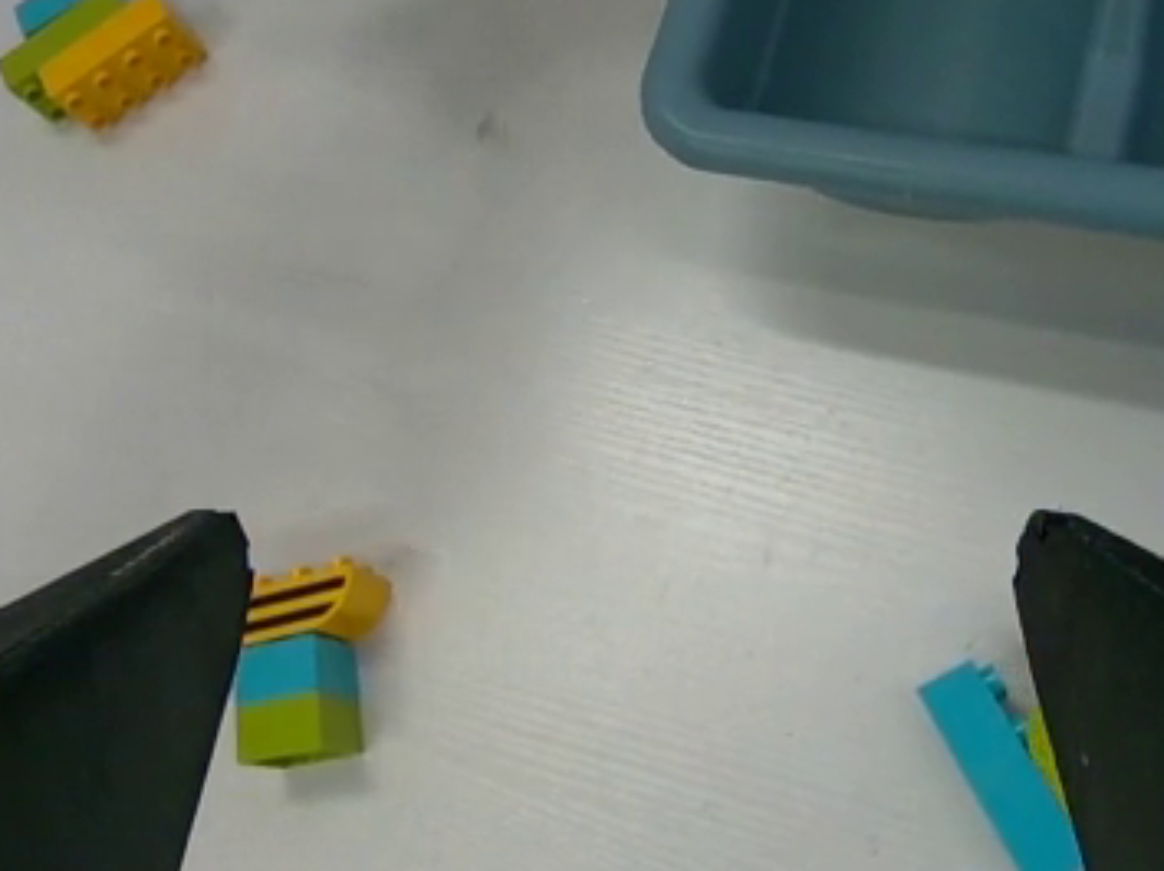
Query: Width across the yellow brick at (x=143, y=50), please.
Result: 35 mm
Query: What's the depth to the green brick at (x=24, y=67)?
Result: 565 mm
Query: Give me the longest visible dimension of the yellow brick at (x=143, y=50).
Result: 64 mm
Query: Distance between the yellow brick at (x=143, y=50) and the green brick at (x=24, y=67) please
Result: 54 mm
